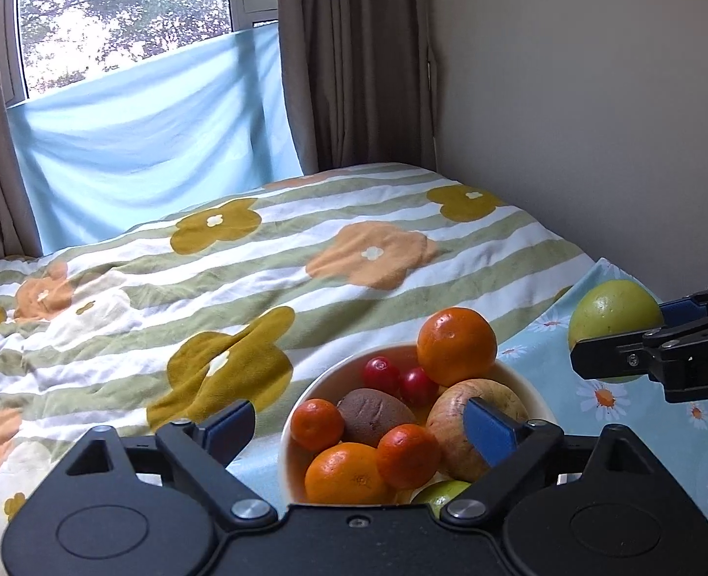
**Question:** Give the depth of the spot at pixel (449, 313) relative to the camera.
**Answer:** I'd say 10 in.

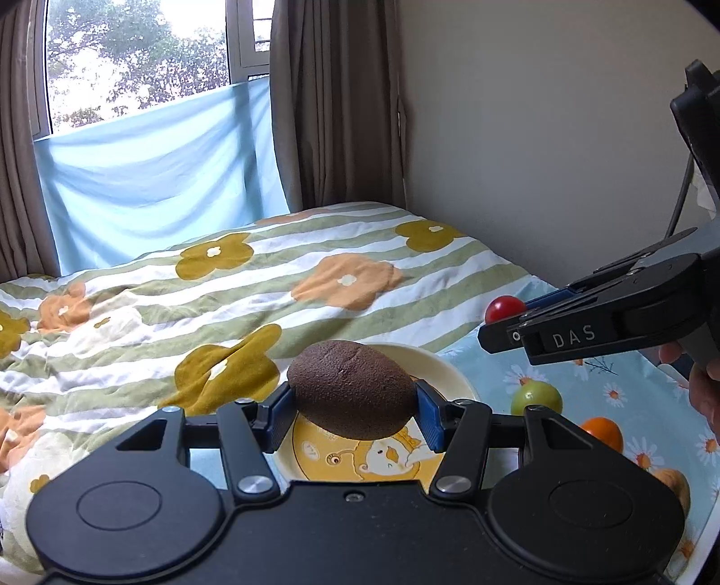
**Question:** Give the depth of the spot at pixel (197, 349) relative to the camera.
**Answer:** I'd say 27 in.

